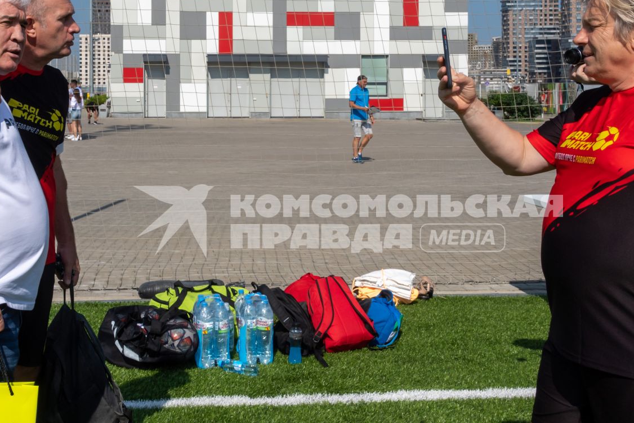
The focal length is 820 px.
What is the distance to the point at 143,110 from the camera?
26640mm

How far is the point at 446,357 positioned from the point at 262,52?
1201 cm

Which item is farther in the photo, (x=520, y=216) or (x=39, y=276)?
(x=520, y=216)

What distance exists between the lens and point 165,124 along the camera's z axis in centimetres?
3195

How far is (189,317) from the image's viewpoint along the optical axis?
18.2 feet

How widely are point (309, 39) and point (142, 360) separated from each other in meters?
7.96

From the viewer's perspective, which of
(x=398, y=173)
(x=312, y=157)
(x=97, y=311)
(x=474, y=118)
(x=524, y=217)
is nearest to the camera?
(x=474, y=118)

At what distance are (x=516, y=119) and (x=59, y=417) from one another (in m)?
6.11

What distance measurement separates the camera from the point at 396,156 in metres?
20.8

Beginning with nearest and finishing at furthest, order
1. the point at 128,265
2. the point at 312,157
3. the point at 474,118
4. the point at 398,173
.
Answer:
the point at 474,118, the point at 128,265, the point at 398,173, the point at 312,157

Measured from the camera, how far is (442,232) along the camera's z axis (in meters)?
10.5

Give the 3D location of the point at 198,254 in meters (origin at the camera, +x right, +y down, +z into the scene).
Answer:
(-1.28, 0.46, 8.94)

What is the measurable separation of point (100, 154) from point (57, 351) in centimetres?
1934

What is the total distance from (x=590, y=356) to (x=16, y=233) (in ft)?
5.57

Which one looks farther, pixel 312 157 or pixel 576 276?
pixel 312 157

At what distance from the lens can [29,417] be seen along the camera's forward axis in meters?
2.43

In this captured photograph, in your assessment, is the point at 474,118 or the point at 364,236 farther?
the point at 364,236

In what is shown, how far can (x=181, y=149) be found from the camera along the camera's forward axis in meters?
22.7

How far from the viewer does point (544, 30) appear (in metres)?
7.39

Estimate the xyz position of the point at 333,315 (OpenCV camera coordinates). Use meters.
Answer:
(0.11, 0.70, 5.55)

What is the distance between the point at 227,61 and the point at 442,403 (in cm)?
1441

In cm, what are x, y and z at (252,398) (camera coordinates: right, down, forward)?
(-36, 106, 466)

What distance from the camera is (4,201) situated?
2475mm
